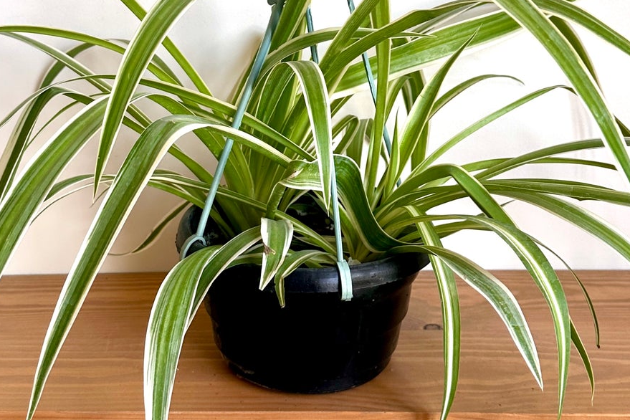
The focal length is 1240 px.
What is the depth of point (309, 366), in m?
0.875
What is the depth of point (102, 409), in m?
0.871
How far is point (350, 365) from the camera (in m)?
0.884
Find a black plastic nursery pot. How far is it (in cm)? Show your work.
Position in the image: (309, 321)
Opposite edges: (211, 321), (400, 321)
Size in pixels = 400 − 211 = 189 px
True size ≈ 13.2 cm
Distance from the camera = focal length × true size / size in pixels = 1240 × 13.2 / 189 = 86.6 cm
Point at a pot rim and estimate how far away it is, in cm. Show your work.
Position in the image: (327, 274)
Opposite edges: (176, 241), (411, 279)
Size in pixels = √((411 − 176)² + (279 − 241)²) = 238 px
True size ≈ 16.2 cm
Distance from the camera = focal length × true size / size in pixels = 1240 × 16.2 / 238 = 84.4 cm
